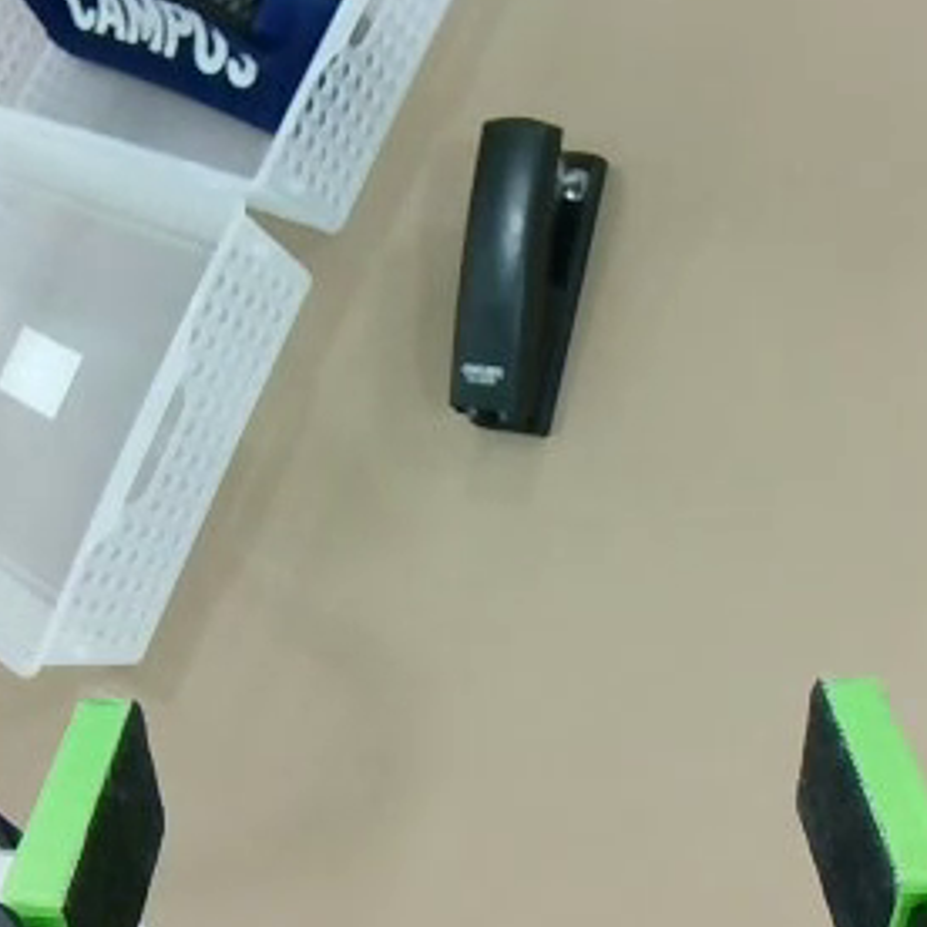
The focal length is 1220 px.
### If arms enter from the left and right edges of the photo and the nearer arm always does the grasp, should the right arm take the soft navy pouch?
no

### Which piece, right or left, would the black stapler land in if the picture were sliced top to bottom at a point between the soft navy pouch and the black stapler?
right

